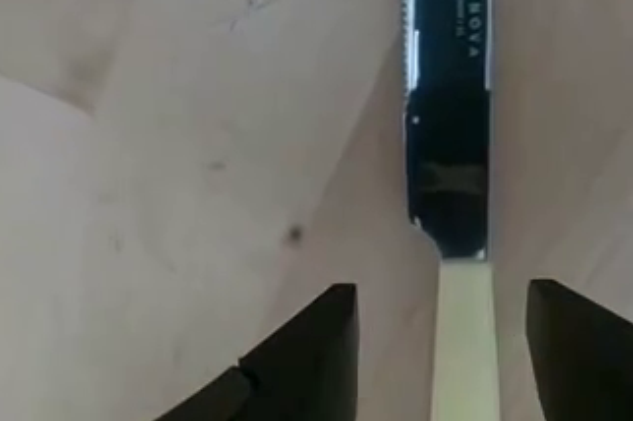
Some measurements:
- planar fingertip move to the cream-handled knife at [455, 126]: right 0 inches, up 1 inch
- the cream-handled knife at [455, 126] depth from viewpoint: 4 inches
